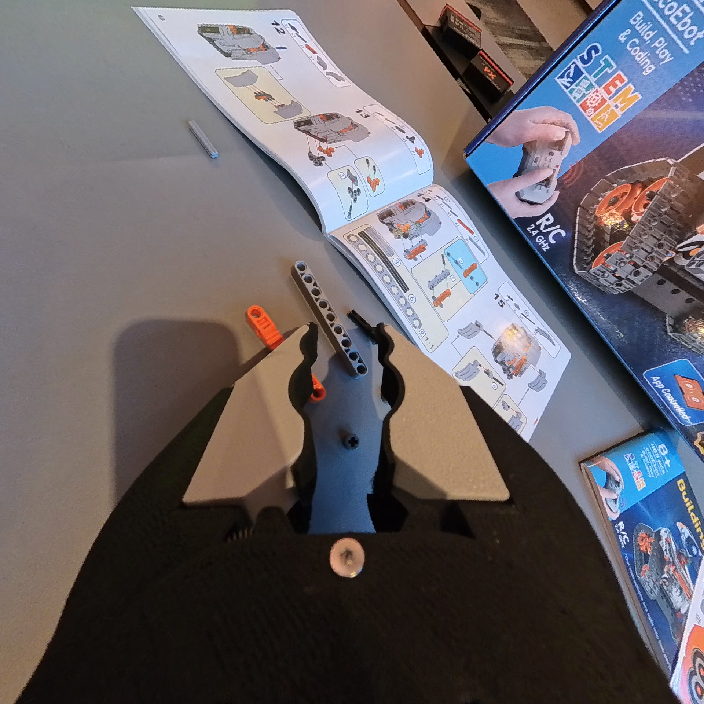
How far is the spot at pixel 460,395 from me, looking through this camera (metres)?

Approx. 0.091 meters.

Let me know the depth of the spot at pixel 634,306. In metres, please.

Approx. 0.219 meters.

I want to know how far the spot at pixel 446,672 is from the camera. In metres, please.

Approx. 0.039 meters.

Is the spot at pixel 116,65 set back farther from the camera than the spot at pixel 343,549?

Yes.

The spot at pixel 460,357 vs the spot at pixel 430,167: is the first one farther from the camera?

No.

